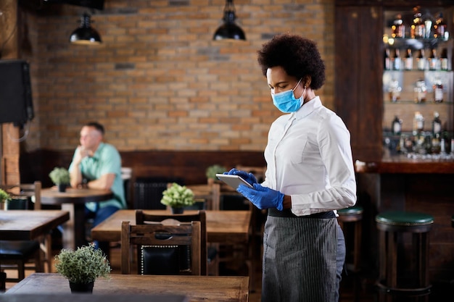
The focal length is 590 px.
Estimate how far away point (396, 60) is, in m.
6.320
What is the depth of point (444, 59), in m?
6.355
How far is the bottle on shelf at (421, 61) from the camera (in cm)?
635.2
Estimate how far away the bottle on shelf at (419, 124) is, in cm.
664.8
